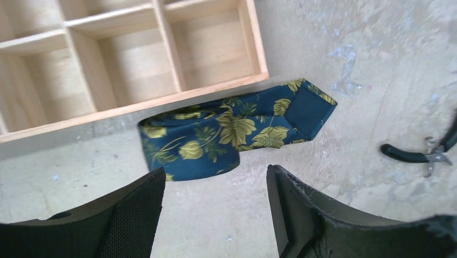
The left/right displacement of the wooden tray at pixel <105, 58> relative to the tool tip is twelve centimetres left.
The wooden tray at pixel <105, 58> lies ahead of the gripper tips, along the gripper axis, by fourteen centimetres.
